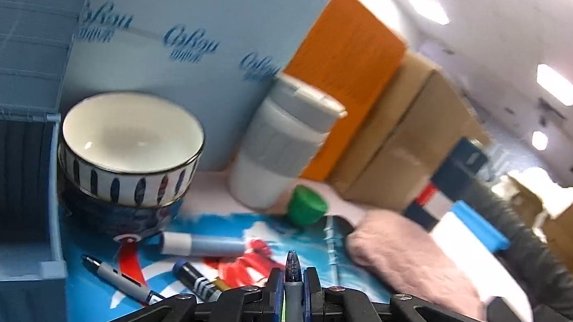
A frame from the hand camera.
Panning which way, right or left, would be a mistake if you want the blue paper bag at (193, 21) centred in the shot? right
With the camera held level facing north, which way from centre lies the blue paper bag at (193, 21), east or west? west
